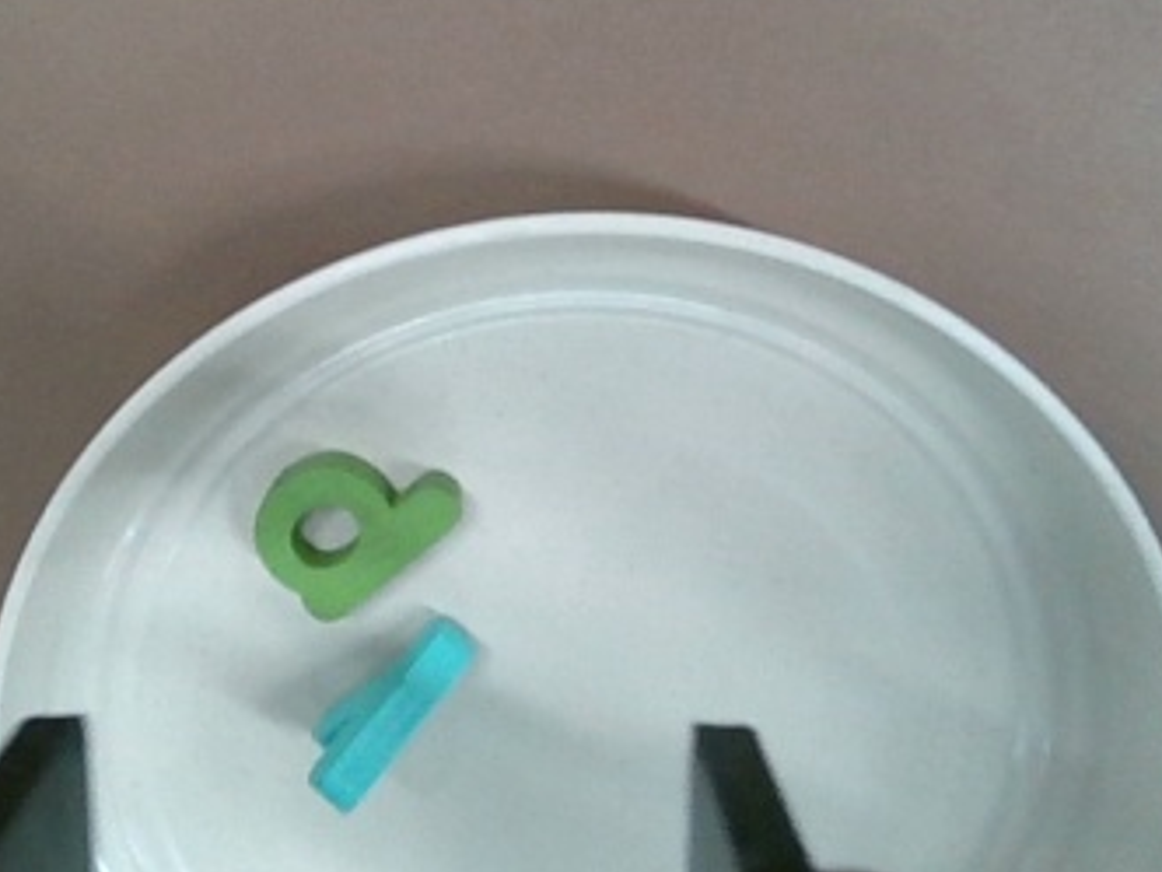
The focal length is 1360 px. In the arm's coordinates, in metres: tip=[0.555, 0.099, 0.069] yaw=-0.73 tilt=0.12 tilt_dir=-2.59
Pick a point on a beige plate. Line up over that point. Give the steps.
Beige plate: pixel (936, 495)
Spot straight below the gripper: (432, 559)
Gap right in the picture ≈ 0.083 m
Gap up in the picture ≈ 0.011 m
Picture right, in the arm's axes = (cos(yaw), sin(yaw)) = (cos(-0.73), sin(-0.73)) = (0.745, -0.667)
Picture up, in the arm's axes = (-sin(yaw), cos(yaw)) = (0.667, 0.745)
Move = gap right * picture right + gap up * picture up = 0.083 * (0.745, -0.667) + 0.011 * (0.667, 0.745) = (0.069, -0.047) m
New position = tip + move = (0.555, 0.099) + (0.069, -0.047) = (0.624, 0.052) m
Length of the move = sqrt(0.069^2 + (-0.047)^2) = 0.083 m
Lined up to begin with (within 0.02 m)? 0.083 >= 0.02, so no
